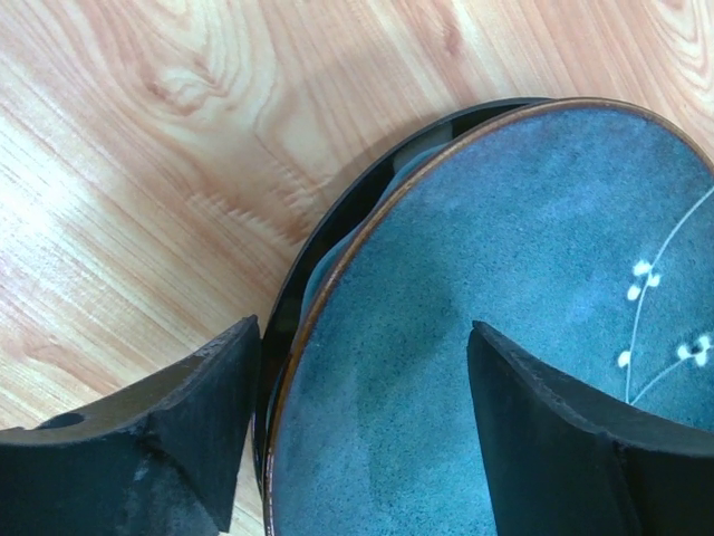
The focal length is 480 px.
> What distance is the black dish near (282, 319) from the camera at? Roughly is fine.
7 inches
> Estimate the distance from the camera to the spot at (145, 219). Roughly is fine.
6 inches
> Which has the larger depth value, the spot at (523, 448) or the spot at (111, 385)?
the spot at (111, 385)
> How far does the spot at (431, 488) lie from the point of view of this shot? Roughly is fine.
6 inches
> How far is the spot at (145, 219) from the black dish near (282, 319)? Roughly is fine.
2 inches
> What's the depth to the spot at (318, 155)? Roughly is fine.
7 inches
